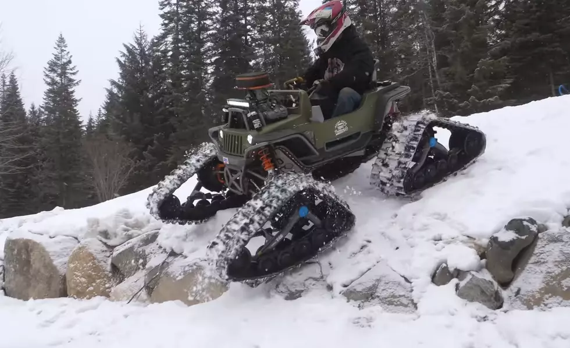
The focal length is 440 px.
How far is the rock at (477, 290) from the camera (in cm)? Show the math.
Endpoints: (458, 283), (503, 299)
Actual span ~ 37.0 cm
Span in pixels = sqrt((503 - 458)**2 + (299 - 283)**2) = 48 px
Depth = focal length * actual span / span in pixels = 440 * 37.0 / 48 = 339.2 cm
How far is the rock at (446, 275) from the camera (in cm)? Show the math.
Endpoints: (446, 263), (435, 284)
Actual span ~ 19.9 cm
Span in pixels = sqrt((446 - 435)**2 + (284 - 263)**2) = 24 px
Depth = focal length * actual span / span in pixels = 440 * 19.9 / 24 = 364.8 cm
